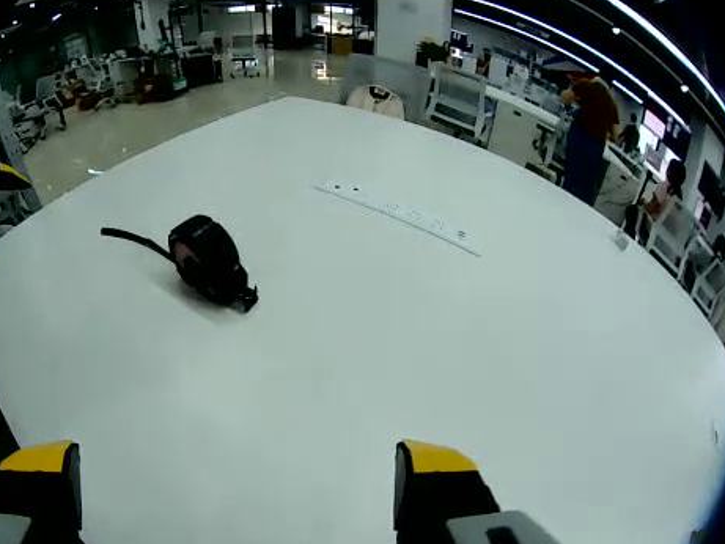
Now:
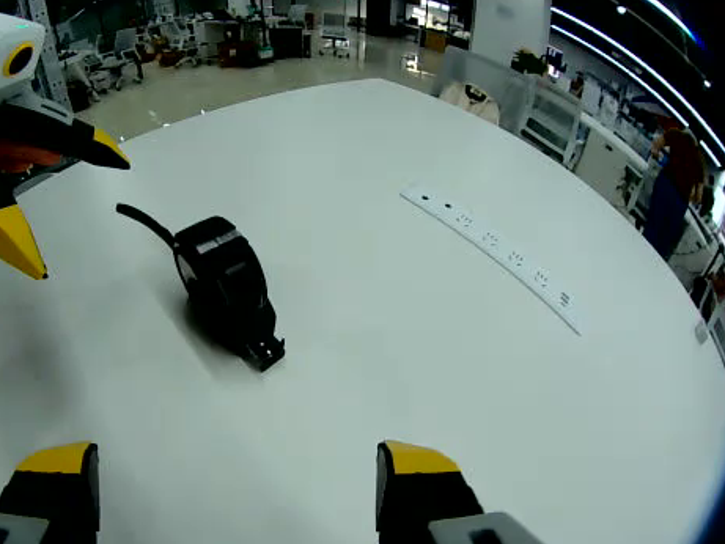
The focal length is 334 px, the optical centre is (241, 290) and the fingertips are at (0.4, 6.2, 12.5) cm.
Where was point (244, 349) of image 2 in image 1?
[230, 300]
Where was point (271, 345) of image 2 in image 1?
[248, 294]
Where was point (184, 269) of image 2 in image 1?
[181, 253]
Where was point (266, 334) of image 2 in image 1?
[243, 287]
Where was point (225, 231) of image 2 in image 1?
[206, 222]
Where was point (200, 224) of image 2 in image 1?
[187, 221]
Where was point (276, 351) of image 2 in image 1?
[251, 296]
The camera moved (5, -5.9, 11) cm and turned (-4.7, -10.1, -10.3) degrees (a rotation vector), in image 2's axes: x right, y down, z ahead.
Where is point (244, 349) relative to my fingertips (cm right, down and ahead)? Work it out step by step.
In image 1: (230, 300)
Lens distortion: small
Without the rotation = (230, 300) rotated by (4.7, 10.1, 10.3) degrees = (290, 276)
Disparity in y = 276 − 349 = -73 px
Pixels from centre = 276 − 290 = -14 px
Depth = (focal length × move down − pixels from centre × move ahead) ÷ disparity = (334 × (-5.9) − (-14) × 11) ÷ (-73) = (-1970.6 − (-154)) ÷ (-73) = -1816.6 ÷ (-73) = 24.9 cm
Right of the camera = (x − centre x) × depth ÷ focal length = (244 − 241) × 24.9 ÷ 334 = 0.2 cm
Down from the camera = (y − centre y) × depth ÷ focal length = (349 − 290) × 24.9 ÷ 334 = 4.4 cm
Offset = (right, down, depth) − fingertips = (0.2, 4.4, 24.9) − (0.4, 6.2, 12.5) = (-0.2, -1.8, 12.4) cm
Is that point where the fingertips would close? no
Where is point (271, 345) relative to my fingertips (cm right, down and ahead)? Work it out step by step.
In image 1: (248, 294)
Lens distortion: small
Without the rotation = (248, 294) rotated by (4.7, 10.1, 10.3) degrees = (309, 273)
Disparity in y = 273 − 345 = -72 px
Pixels from centre = 273 − 290 = -17 px
Depth = (focal length × move down − pixels from centre × move ahead) ÷ disparity = (334 × (-5.9) − (-17) × 11) ÷ (-72) = (-1970.6 − (-187)) ÷ (-72) = -1783.6 ÷ (-72) = 24.8 cm
Right of the camera = (x − centre x) × depth ÷ focal length = (271 − 241) × 24.8 ÷ 334 = 2.2 cm
Down from the camera = (y − centre y) × depth ÷ focal length = (345 − 290) × 24.8 ÷ 334 = 4.1 cm
Offset = (right, down, depth) − fingertips = (2.2, 4.1, 24.8) − (0.4, 6.2, 12.5) = (1.8, -2.1, 12.3) cm
Is that point where the fingertips would close? no
